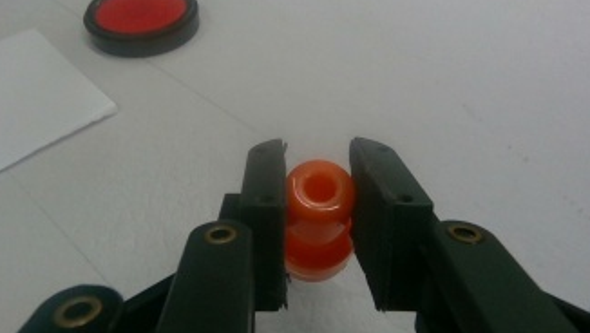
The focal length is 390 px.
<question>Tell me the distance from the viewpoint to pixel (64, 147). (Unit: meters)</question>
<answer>About 0.183 meters.</answer>
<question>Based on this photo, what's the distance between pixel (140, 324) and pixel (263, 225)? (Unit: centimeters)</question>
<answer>About 2.7 centimeters.</answer>
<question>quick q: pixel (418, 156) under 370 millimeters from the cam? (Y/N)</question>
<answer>Y.</answer>
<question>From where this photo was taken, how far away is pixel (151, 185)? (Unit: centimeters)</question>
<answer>About 17.2 centimeters.</answer>
